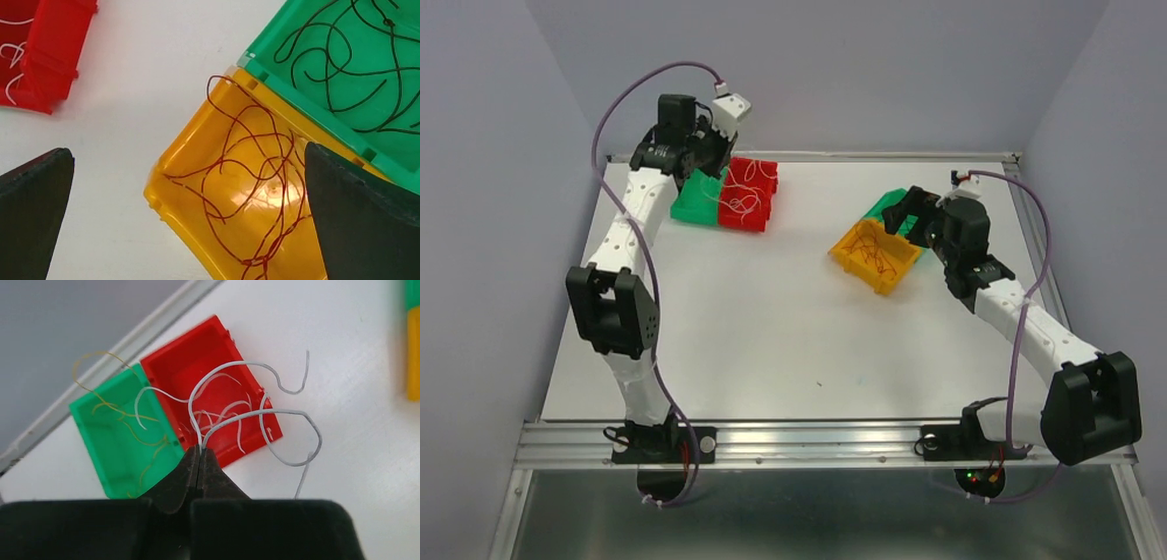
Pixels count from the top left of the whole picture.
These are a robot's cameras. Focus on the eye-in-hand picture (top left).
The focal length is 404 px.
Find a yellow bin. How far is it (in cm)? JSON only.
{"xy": [250, 212], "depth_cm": 33.3}
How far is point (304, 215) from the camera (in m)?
0.312
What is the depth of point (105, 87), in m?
0.464
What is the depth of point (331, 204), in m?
0.120
